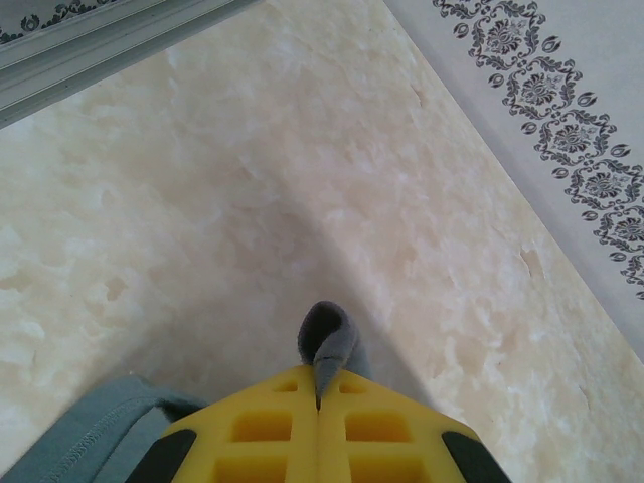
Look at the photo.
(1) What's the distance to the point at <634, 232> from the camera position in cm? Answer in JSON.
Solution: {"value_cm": 40.6}
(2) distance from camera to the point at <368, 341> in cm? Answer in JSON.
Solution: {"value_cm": 30.7}
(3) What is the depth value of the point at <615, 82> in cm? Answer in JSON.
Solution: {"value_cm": 33.6}
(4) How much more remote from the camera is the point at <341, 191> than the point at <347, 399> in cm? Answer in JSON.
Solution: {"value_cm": 25.1}
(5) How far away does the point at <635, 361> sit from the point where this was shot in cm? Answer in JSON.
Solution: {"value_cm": 48.3}
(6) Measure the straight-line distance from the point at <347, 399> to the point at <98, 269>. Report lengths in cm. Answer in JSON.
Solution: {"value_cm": 20.5}
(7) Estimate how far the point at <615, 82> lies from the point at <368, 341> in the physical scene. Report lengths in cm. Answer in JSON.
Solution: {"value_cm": 30.6}
